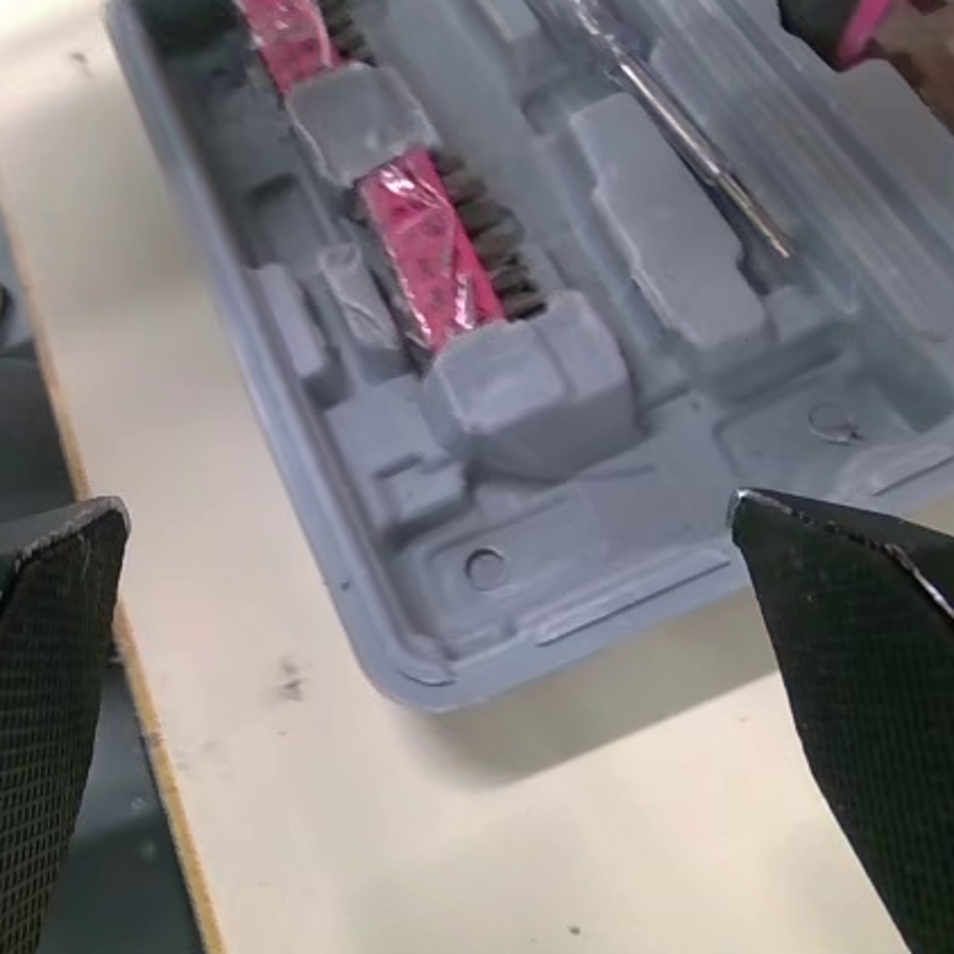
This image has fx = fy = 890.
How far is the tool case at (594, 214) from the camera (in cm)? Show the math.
Actual size ≈ 14.5 cm
Edges: (240, 360), (907, 87)
Apparent size = sqrt((907 - 240)^2 + (360 - 87)^2) = 721 px
Depth = focal length * actual size / apparent size = 890 * 14.5 / 721 = 17.9 cm
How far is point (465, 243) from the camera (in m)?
0.183
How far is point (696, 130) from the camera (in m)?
0.184
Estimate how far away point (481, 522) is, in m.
0.167
